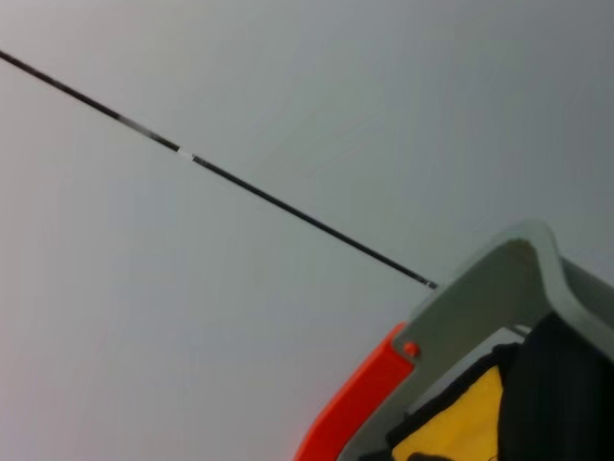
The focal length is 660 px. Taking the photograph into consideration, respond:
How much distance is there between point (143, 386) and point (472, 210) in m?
0.245

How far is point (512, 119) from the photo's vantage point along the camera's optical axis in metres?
0.444

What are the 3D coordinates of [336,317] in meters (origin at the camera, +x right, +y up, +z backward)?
(0.020, -0.058, -0.440)

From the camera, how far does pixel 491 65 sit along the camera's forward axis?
44.0 centimetres

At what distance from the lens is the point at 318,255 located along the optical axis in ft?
1.432

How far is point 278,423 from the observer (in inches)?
17.26

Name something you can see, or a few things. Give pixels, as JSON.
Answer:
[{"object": "towel", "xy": [456, 432]}]

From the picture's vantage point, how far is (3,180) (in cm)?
41.0

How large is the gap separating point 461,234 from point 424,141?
6.8 centimetres

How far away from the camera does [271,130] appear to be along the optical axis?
16.84 inches

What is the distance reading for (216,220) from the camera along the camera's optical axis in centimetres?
42.6

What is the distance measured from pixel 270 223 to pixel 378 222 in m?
0.072

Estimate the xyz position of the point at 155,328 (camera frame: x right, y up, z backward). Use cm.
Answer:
(-9.7, -6.3, -42.5)

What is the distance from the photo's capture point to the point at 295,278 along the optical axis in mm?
434

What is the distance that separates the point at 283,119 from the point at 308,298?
11.9 cm
